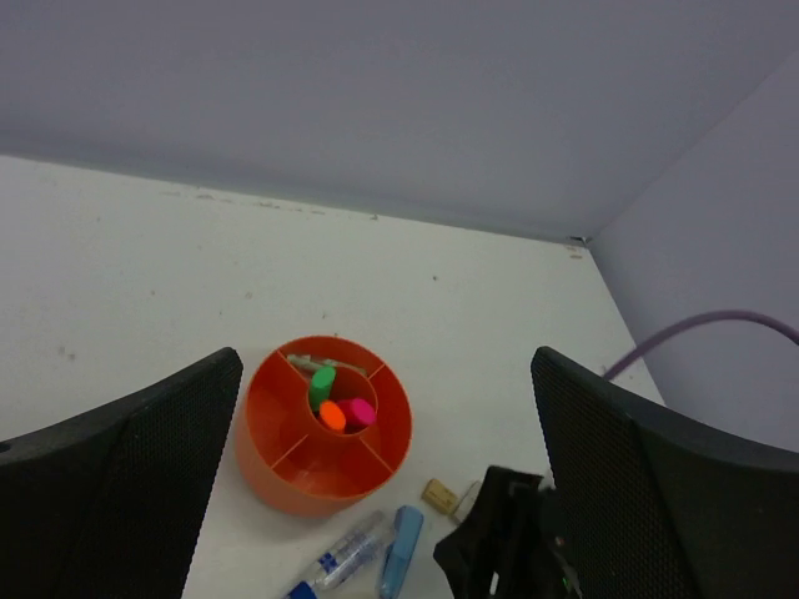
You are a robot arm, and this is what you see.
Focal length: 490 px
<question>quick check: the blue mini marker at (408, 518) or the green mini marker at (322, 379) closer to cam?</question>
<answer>the green mini marker</answer>
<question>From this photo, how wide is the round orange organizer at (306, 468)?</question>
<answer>approx. 15.6 centimeters</answer>
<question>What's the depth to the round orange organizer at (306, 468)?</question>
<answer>approx. 43.6 centimeters</answer>
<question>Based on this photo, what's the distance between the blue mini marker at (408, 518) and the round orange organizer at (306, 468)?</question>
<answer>approx. 11.8 centimeters</answer>
